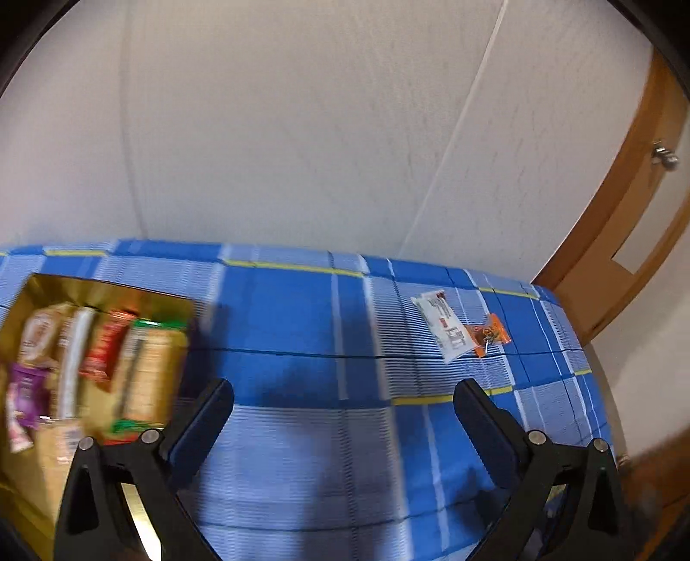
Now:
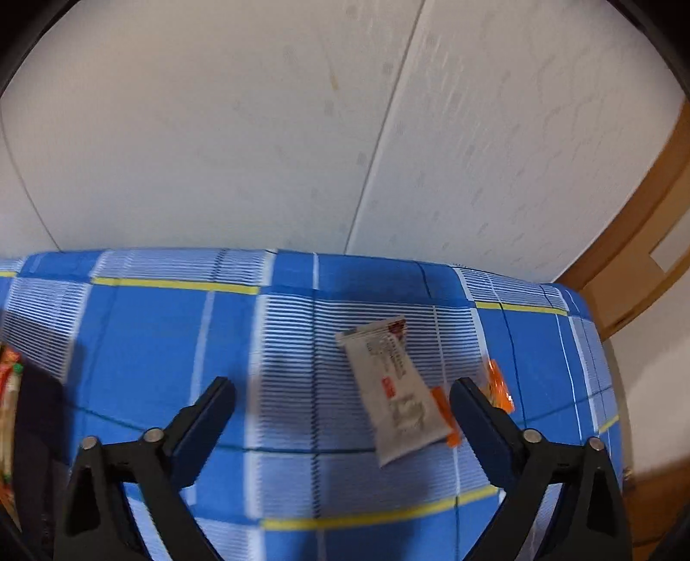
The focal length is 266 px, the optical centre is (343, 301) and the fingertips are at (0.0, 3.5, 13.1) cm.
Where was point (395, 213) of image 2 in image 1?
[428, 235]
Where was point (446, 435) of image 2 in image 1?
[476, 347]
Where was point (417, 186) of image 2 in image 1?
[443, 219]
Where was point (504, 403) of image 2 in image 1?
[504, 338]
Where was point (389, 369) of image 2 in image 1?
[442, 313]
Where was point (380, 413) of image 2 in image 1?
[442, 336]
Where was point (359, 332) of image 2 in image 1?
[422, 296]
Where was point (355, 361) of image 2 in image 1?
[424, 309]
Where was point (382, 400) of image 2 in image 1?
[441, 329]
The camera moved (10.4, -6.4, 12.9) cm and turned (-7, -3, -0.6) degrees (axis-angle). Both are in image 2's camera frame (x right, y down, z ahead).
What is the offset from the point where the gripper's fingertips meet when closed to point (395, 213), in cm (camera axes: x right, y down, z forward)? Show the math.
Match in image 1: (428, 235)
Lens distortion: too large to triangulate
Depth ≈ 23.9 cm
Right of the camera ≈ 4.9 cm
Down from the camera ≈ -8.3 cm
Offset = (right, down, depth) − fingertips = (4.9, -8.3, 23.9) − (0.0, 3.5, 13.1) = (4.9, -11.8, 10.8) cm
If I closed now, would that point be between the fingertips? no
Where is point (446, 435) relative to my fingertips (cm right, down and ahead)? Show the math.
Match in image 1: (476, 347)
Lens distortion: too large to triangulate
Depth ≈ 15.3 cm
Right of the camera ≈ 7.0 cm
Down from the camera ≈ 9.0 cm
Offset = (right, down, depth) − fingertips = (7.0, 9.0, 15.3) − (0.0, 3.5, 13.1) = (7.0, 5.5, 2.2) cm
If I closed now, would that point be between the fingertips? no
